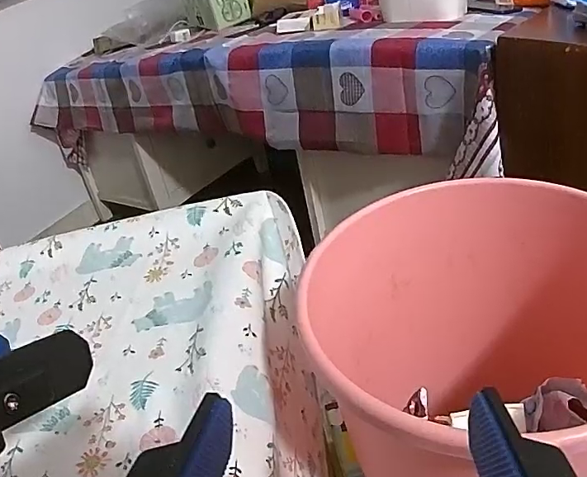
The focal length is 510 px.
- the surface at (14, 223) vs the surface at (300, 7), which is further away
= surface at (14, 223)
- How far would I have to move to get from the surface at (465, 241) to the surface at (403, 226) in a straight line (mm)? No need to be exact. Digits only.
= 52
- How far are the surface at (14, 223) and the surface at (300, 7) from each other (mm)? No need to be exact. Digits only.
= 1044
